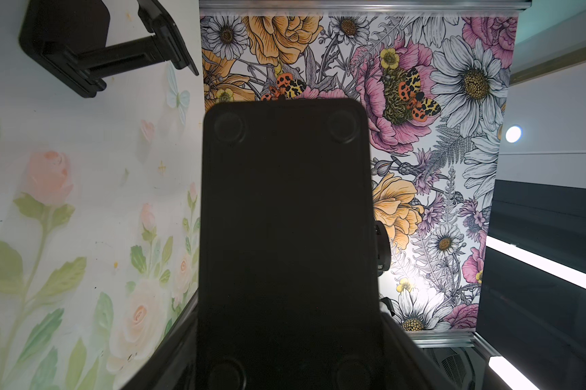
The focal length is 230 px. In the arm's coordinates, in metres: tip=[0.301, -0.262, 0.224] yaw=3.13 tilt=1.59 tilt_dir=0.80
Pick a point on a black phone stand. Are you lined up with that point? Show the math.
Black phone stand: at (64, 31)
Spot straight below the gripper: left of the image
Error right in the image ≈ -0.060 m, after correcting for the viewing angle (in raw pixels, the point is right of the landing spot)
Error up in the image ≈ -0.236 m
Image right, in the arm's axes = (cos(yaw), sin(yaw)) = (cos(3.13), sin(3.13)) = (-1.000, 0.012)
Image up, in the arm's axes = (-sin(yaw), cos(yaw)) = (-0.012, -1.000)
Move = error right · image right + error up · image up = -0.060 · (-1.000, 0.012) + (-0.236) · (-0.012, -1.000) = (0.063, 0.235) m
Target = tip + move = (0.301, -0.262) + (0.063, 0.235) = (0.364, -0.027) m
Distance to move = √(0.063² + 0.235²) = 0.243 m
Lined up (within 0.02 m)? 0.243 ≥ 0.02, so no
